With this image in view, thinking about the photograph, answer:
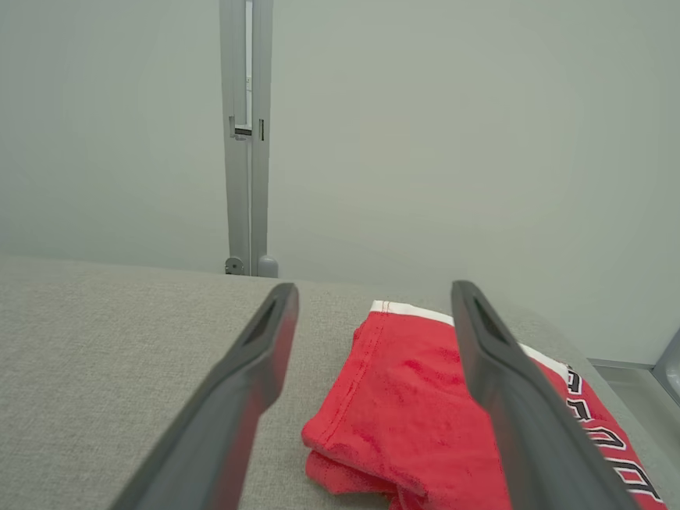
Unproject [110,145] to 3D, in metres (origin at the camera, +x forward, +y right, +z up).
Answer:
(0.596, -0.350, 0.167)

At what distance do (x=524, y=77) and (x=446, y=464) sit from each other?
56.6 cm

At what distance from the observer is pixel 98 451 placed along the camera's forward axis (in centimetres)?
24.9

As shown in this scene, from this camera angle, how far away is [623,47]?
536mm

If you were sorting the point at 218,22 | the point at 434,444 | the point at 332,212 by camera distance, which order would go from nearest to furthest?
the point at 434,444, the point at 218,22, the point at 332,212

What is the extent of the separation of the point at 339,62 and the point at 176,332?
425 mm

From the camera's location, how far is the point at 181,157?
23.80 inches

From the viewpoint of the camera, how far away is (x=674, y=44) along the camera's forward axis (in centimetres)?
53.2

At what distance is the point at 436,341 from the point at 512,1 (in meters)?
0.497

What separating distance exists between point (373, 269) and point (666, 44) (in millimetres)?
571

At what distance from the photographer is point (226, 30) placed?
52.8cm

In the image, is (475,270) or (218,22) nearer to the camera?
(218,22)

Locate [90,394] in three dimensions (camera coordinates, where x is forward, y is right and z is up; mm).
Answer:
(286, -185, -104)

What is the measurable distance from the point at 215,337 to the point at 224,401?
11.66 inches

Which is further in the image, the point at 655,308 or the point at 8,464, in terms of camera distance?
the point at 655,308

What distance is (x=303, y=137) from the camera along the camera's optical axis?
596mm

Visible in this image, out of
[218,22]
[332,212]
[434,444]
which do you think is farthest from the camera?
[332,212]

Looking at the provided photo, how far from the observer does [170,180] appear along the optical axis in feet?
2.035

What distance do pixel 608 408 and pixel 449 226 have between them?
1.276 feet

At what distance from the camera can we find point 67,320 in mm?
350

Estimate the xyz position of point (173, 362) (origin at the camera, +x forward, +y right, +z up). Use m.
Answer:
(0.319, -0.137, -0.089)

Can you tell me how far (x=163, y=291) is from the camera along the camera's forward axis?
0.403m

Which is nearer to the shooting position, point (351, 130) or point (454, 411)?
point (454, 411)
